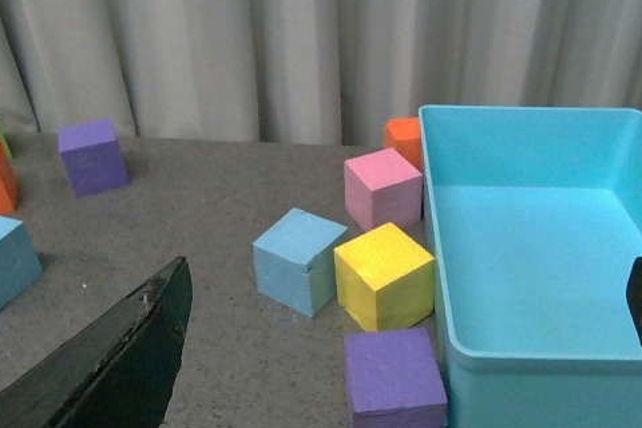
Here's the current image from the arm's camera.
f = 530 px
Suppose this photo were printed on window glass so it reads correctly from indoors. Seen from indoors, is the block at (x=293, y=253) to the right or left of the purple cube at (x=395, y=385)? Left.
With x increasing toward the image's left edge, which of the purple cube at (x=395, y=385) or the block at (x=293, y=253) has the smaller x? The purple cube.
